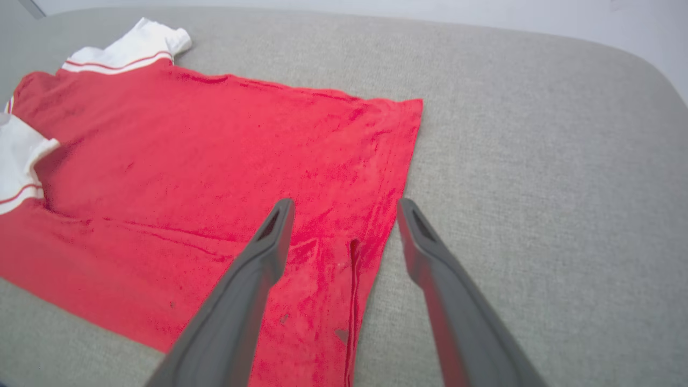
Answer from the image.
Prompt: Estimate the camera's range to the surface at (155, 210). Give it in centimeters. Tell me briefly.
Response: 20 centimeters.

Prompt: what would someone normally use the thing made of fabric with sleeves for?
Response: it's normally worn as clothing on the upper body.

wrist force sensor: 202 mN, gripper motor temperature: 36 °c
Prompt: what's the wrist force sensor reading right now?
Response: the wrist force sensor reads 202 mN.

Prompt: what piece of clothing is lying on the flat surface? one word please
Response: shirt

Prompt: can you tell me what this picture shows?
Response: a red shirt with white sleeve ends is spread out on a grey surface, with the two dark fingers of a gripper reaching in from the bottom.

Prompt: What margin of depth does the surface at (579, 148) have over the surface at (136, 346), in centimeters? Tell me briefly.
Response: Just about 4 centimeters.

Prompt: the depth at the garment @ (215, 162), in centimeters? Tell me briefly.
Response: Roughly 22 centimeters.

